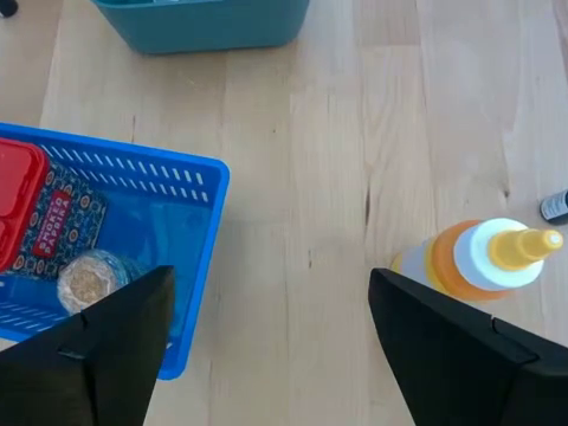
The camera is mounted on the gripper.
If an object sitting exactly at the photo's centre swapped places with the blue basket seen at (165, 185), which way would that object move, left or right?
Left.
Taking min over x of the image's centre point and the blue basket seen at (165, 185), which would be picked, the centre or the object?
The object.
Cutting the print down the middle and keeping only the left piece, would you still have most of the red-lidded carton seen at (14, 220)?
Yes.
